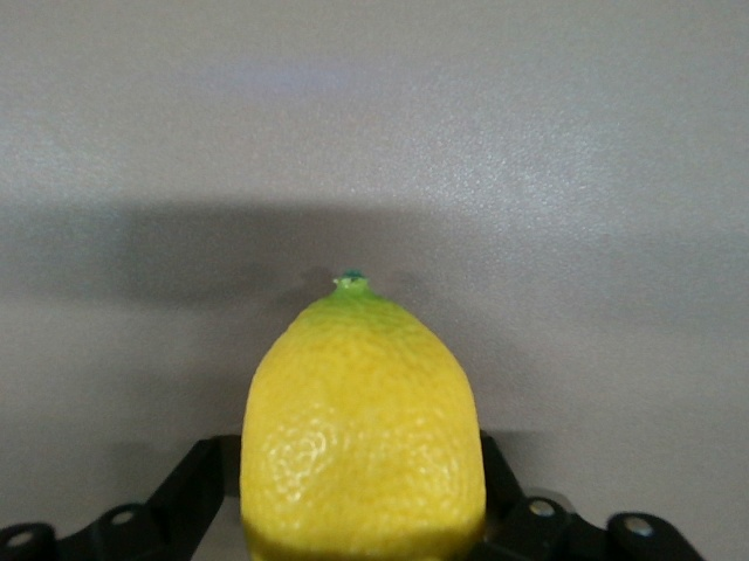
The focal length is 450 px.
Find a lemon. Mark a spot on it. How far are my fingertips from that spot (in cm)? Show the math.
Where the fingertips would meet: at (347, 447), depth ~ 16.4 cm
Lemon: at (363, 468), depth ~ 8.5 cm
Forward = object depth - fingertip depth = 8.5 - 16.4 = -7.9 cm
Right of the fingertips ~ 0.8 cm
Down from the fingertips ~ -2.5 cm
Distance = sqrt(forward**2 + right**2 + down**2) = sqrt((-7.9)**2 + 0.8**2 + (-2.5)**2) = 8.3 cm
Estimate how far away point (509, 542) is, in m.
0.090
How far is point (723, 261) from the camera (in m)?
0.135
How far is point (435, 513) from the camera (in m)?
0.087
